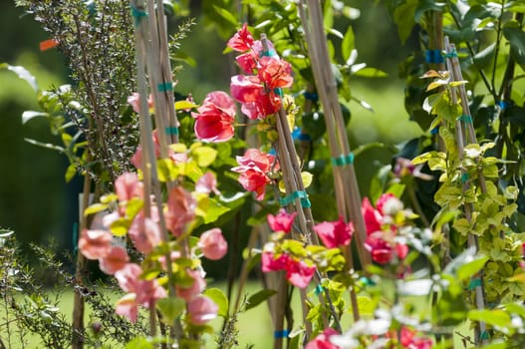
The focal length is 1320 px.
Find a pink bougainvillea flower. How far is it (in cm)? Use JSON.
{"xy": [255, 171], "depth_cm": 204.6}
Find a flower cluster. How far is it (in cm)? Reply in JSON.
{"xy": [150, 242], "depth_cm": 168.0}
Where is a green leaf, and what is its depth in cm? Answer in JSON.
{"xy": [490, 317], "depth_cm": 161.1}
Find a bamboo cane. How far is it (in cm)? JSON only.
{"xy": [471, 139], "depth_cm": 217.4}
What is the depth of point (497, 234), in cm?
211.8
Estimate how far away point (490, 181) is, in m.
2.164
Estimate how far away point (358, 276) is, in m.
1.745
